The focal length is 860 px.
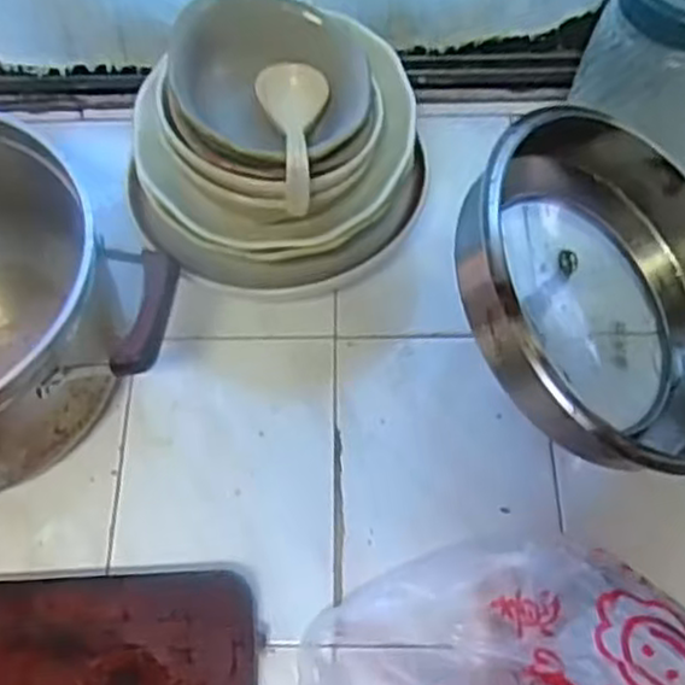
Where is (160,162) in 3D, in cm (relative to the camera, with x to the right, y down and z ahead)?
(-12.5, -12.3, 59.3)

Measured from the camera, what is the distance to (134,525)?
570 millimetres

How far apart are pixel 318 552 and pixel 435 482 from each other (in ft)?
0.301

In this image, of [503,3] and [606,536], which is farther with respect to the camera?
[503,3]

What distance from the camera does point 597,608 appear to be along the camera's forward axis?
18.92 inches

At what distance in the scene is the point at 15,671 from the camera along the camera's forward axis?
493mm

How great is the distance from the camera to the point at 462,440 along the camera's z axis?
1.936 ft

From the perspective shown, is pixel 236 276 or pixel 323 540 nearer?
pixel 323 540

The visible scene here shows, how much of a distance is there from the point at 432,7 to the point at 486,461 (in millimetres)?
344

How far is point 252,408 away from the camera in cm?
61.0

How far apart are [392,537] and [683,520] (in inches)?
7.52

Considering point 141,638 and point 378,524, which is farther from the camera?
point 378,524

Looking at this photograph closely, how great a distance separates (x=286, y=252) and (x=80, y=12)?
257 mm

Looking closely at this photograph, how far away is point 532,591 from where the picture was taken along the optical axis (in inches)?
19.15

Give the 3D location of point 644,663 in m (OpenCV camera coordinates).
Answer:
(0.164, 0.175, 0.460)

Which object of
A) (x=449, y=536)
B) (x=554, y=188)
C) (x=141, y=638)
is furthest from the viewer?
(x=554, y=188)

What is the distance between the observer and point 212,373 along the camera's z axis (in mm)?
629

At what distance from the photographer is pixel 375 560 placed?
0.548 meters

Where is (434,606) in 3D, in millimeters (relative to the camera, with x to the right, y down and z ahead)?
(55, 159, 508)

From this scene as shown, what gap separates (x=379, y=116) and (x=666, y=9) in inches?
7.83

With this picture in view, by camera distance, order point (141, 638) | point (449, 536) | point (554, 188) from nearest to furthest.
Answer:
point (141, 638)
point (449, 536)
point (554, 188)

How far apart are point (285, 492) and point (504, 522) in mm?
148

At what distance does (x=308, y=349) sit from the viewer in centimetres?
63.5
